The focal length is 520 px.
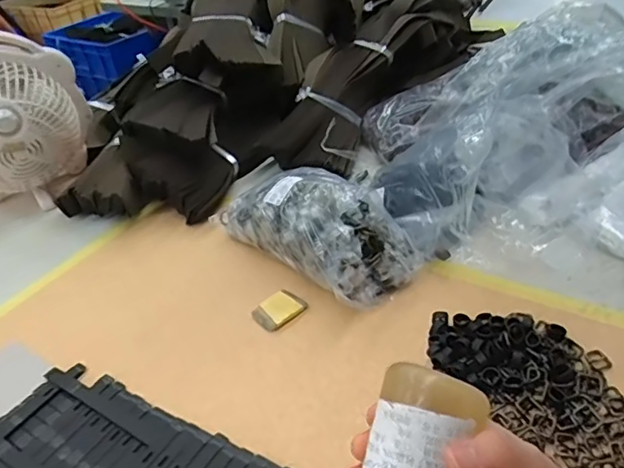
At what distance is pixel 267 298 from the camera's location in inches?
25.53

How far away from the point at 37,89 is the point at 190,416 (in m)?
0.599

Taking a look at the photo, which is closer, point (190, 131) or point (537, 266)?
point (537, 266)

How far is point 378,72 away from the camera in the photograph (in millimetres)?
1013

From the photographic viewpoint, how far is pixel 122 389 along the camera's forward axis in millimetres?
572

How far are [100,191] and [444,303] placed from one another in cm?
54.3

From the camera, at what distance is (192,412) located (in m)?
0.538

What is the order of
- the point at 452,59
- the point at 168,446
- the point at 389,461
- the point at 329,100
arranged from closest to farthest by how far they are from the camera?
1. the point at 389,461
2. the point at 168,446
3. the point at 329,100
4. the point at 452,59

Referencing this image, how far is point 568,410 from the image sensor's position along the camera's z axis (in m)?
0.474

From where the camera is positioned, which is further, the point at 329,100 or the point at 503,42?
the point at 329,100

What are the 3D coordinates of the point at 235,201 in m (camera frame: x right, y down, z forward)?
(-0.111, -0.047, 0.766)

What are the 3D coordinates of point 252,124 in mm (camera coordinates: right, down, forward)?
(-113, -208, 996)

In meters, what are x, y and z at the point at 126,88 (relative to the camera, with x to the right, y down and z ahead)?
(-0.364, -0.287, 1.041)

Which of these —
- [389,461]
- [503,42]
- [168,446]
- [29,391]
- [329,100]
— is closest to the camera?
[389,461]

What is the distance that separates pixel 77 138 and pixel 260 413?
0.627m

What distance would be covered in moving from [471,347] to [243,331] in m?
0.260

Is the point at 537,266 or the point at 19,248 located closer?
the point at 537,266

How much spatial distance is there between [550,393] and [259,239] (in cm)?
39.6

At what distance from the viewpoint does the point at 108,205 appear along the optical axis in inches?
32.09

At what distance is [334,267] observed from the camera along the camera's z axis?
60.0 cm

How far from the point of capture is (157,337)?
0.636 metres

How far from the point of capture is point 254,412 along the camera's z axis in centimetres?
53.3

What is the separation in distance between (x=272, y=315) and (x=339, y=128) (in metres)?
0.424
